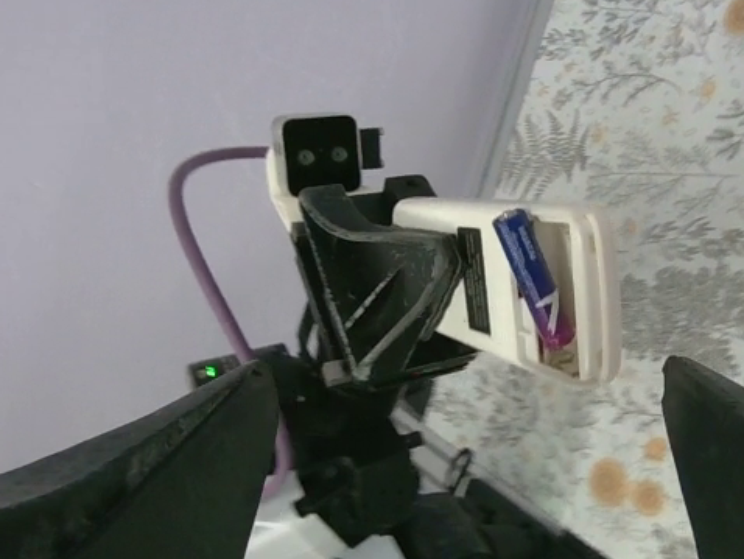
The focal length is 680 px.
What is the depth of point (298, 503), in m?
0.39
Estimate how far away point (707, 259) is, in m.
0.53
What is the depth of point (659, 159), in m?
0.59
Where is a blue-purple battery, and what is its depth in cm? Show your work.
Position in the image: (514, 229)
Opposite edges: (507, 211), (561, 347)
Size in pixels = sqrt((561 - 507)**2 + (347 - 211)**2) = 146 px
Physical size ~ 4.3 cm
Depth = focal length * physical size / size in pixels = 680 * 4.3 / 146 = 20.0 cm
